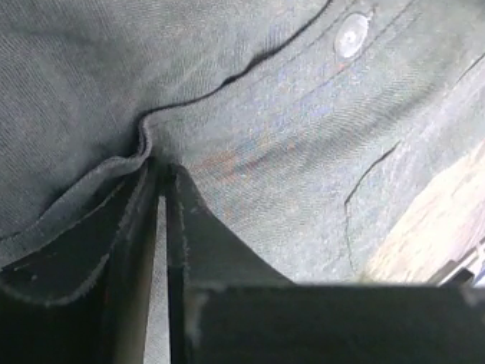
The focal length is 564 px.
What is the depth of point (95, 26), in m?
0.102
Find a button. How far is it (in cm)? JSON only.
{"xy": [351, 36], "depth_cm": 16.0}
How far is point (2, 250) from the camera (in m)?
0.111
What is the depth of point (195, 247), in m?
0.089
